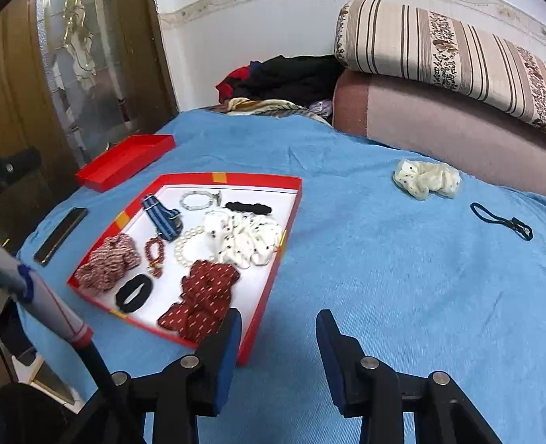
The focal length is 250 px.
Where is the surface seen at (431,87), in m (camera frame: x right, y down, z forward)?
(0.363, -0.329, 0.420)

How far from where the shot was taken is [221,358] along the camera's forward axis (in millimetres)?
77

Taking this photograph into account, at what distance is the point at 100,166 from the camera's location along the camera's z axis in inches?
23.47

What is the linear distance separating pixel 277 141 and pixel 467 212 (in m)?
0.401

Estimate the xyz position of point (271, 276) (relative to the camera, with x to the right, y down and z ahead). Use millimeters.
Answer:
(-2, 53, 237)

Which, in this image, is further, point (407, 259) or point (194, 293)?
point (407, 259)

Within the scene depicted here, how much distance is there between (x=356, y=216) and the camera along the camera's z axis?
31.6cm

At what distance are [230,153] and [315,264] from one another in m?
0.323

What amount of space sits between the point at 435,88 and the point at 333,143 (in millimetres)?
298

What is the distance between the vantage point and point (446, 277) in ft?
0.739

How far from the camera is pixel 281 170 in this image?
0.426 metres

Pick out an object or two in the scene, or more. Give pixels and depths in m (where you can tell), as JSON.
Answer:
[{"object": "cream scrunchie", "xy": [427, 178], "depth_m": 0.333}, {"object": "big white dotted scrunchie", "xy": [241, 233], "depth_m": 0.264}, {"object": "black wavy hair band", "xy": [248, 207]}, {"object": "dark red patterned scrunchie", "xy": [201, 300], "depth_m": 0.197}, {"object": "blue bedspread", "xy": [420, 295], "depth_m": 0.214}]

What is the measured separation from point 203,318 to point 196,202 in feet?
0.725

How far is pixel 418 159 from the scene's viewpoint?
453 millimetres

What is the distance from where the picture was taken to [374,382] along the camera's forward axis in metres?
0.059

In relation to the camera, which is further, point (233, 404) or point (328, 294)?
point (328, 294)

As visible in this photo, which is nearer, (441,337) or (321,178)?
(441,337)

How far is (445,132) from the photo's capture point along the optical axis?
43.8 centimetres
